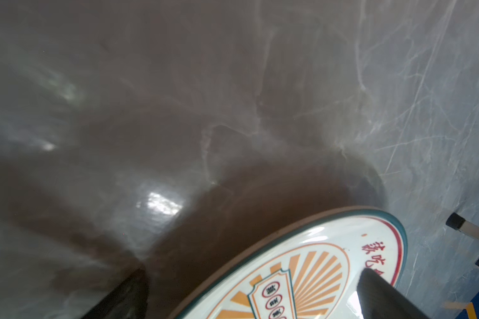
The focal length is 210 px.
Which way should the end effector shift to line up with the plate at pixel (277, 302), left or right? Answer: Right
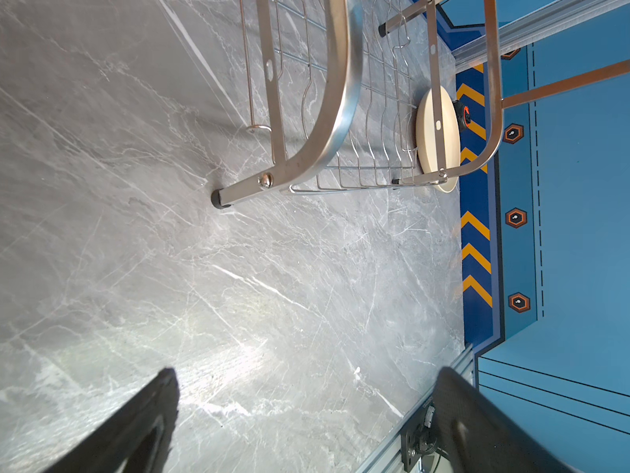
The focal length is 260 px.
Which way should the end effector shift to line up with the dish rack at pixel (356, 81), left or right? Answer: Right
